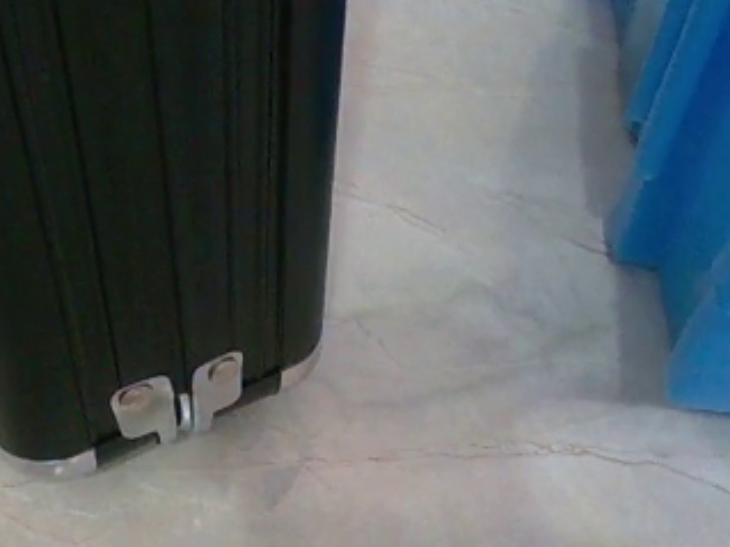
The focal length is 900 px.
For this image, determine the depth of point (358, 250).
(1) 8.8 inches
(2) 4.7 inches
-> 1
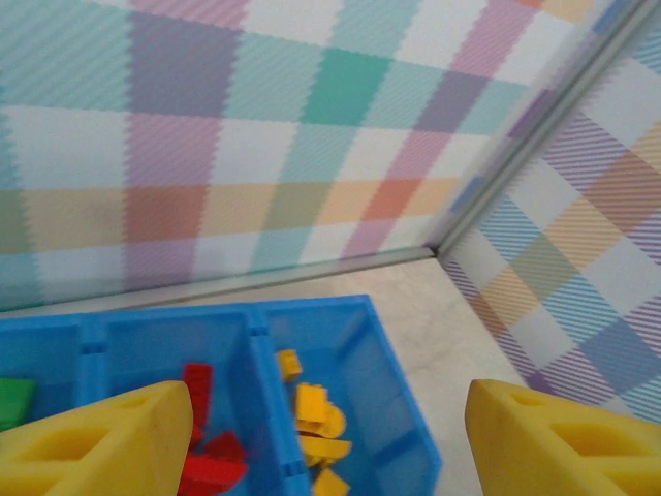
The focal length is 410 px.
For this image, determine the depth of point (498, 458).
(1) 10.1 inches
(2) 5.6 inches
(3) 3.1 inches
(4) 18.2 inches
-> 3
